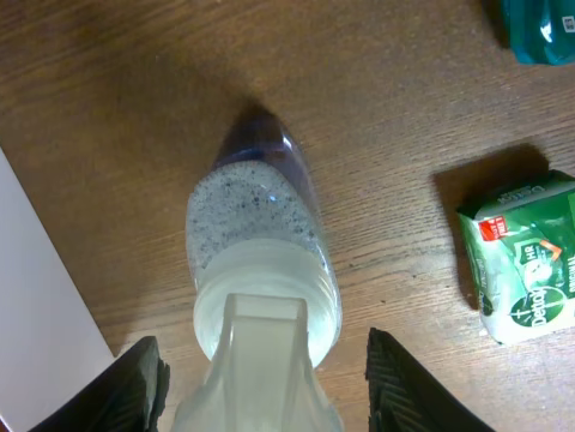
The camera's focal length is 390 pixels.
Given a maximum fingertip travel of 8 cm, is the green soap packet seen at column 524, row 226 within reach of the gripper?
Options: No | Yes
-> No
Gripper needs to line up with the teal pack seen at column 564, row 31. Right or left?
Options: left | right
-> right
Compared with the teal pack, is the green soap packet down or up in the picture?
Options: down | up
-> down
